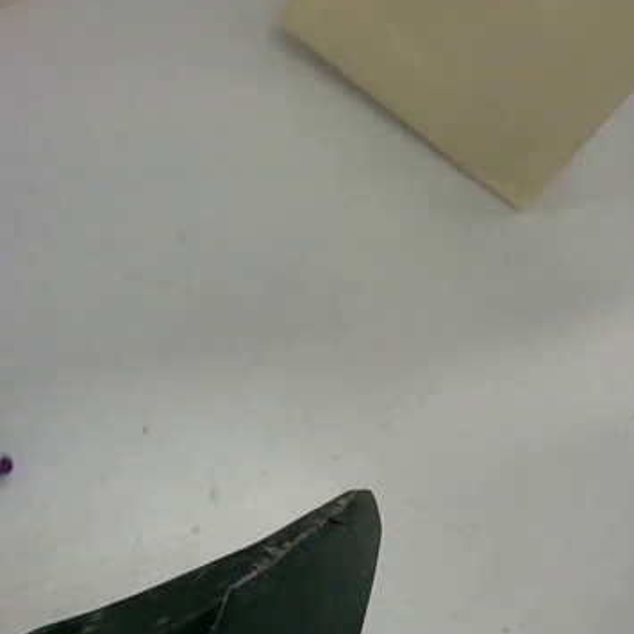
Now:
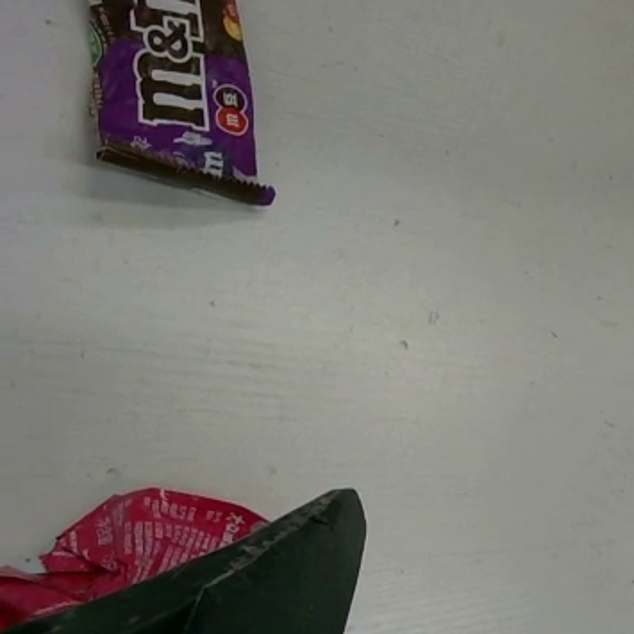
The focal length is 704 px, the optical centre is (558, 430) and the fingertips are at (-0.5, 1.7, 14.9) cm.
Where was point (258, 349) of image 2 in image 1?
[49, 596]
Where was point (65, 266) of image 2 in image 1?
out of view
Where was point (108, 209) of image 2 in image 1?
out of view
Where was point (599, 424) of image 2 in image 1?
[414, 512]
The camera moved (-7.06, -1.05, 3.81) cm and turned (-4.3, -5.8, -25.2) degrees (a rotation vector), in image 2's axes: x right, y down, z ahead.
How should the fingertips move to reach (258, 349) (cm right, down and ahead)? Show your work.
Match in image 1: (49, 596)
Lens distortion: small
Corrected for the turn = (49, 596) rotated by (4.3, 5.8, 25.2) degrees = (141, 333)
Parallax in x = 141 − 258 = -117 px
Pixels from centre = 141 − 558 = -417 px
Depth = (focal length × move right − pixels from centre × move ahead) ÷ parallax = (704 × (-7.06) − (-417) × 3.81) ÷ (-117) = (-4970.24 − (-1588.77)) ÷ (-117) = -3381.47 ÷ (-117) = 28.9 cm
Right of the camera = (x − centre x) × depth ÷ focal length = (258 − 558) × 28.9 ÷ 704 = -12.3 cm
Down from the camera = (y − centre y) × depth ÷ focal length = (349 − 430) × 28.9 ÷ 704 = -3.3 cm
From the fingertips = (right, down, depth) − fingertips = (-12.3, -3.3, 28.9) − (-0.5, 1.7, 14.9) = (-11.8, -5.0, 14.0) cm
Would the fingertips close on that exact spot? no
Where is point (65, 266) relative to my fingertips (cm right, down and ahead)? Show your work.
Match in image 1: out of view, so can't triangulate
Estimated depth ≈ 24.7 cm
Right of the camera ≈ -17.6 cm
Down from the camera ≈ -5.8 cm
From the fingertips = (right, down, depth) − fingertips = (-17.6, -5.8, 24.7) − (-0.5, 1.7, 14.9) = (-17.1, -7.5, 9.8) cm
Would the fingertips close on that exact spot? no
